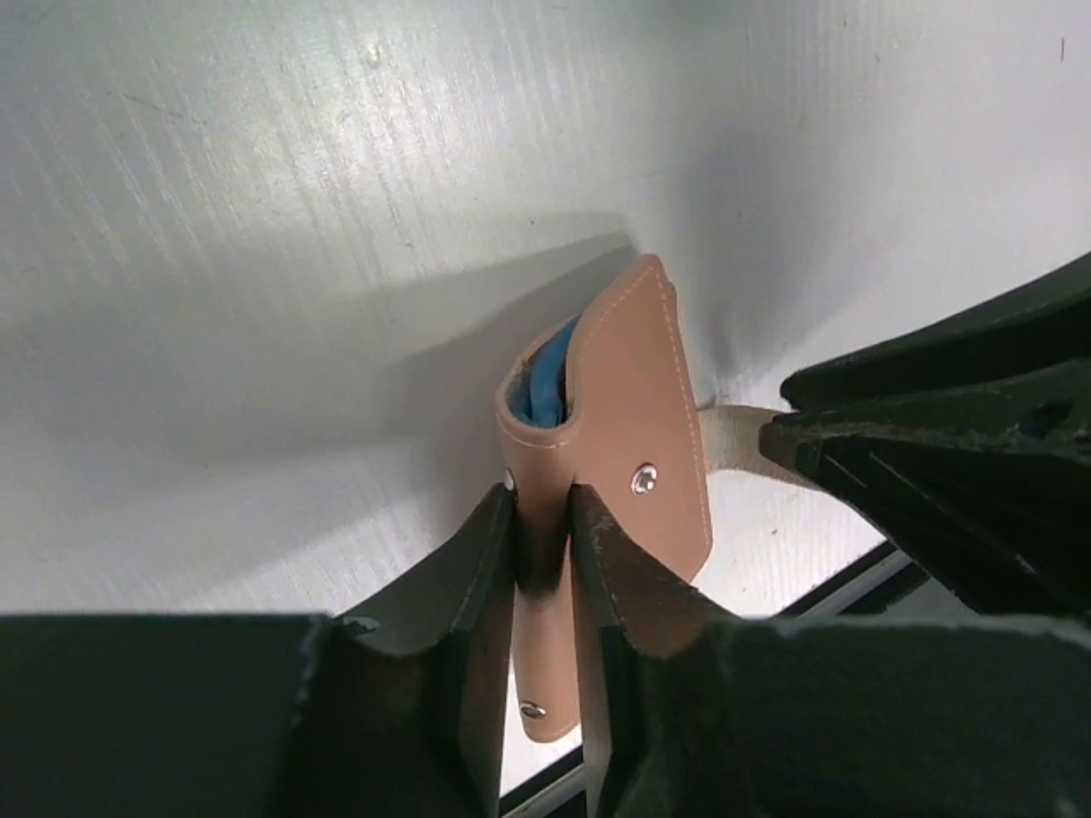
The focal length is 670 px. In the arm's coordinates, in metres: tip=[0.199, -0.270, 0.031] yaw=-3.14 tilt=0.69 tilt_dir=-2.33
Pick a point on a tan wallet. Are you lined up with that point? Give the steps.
Tan wallet: at (634, 438)
Where the gripper would land if lowered vertically: (501, 467)
Error right in the picture ≈ 0.024 m
Error up in the picture ≈ 0.010 m
Picture right, in the arm's axes = (cos(yaw), sin(yaw)) = (cos(-3.14), sin(-3.14)) = (-1.000, -0.002)
Picture up, in the arm's axes = (-sin(yaw), cos(yaw)) = (0.002, -1.000)
Move = error right × picture right + error up × picture up = 0.024 × (-1.000, -0.002) + 0.010 × (0.002, -1.000) = (-0.024, -0.010) m
Goal = tip + move = (0.199, -0.270) + (-0.024, -0.010) = (0.175, -0.280) m
Length of the move = √((-0.024)² + (-0.010)²) = 0.026 m
Lined up (within 0.02 m)? 0.026 ≥ 0.02, so no
